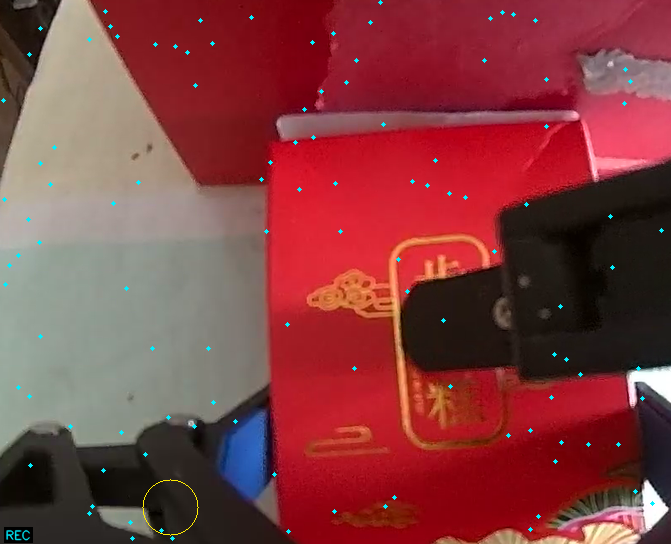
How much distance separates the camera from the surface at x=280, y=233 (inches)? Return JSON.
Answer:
{"result_in": 5.2}
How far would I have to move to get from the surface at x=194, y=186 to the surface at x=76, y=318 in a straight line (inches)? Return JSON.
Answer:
{"result_in": 2.2}
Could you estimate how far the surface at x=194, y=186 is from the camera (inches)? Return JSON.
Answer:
{"result_in": 7.4}
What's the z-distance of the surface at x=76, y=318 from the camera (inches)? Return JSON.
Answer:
{"result_in": 7.1}
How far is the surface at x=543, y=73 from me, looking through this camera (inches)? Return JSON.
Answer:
{"result_in": 4.8}
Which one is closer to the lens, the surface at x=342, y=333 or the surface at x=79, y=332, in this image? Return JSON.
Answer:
{"result": "surface at x=342, y=333"}
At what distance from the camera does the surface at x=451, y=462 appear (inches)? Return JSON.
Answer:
{"result_in": 4.5}
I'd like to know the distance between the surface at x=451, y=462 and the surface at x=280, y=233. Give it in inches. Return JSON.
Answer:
{"result_in": 2.3}
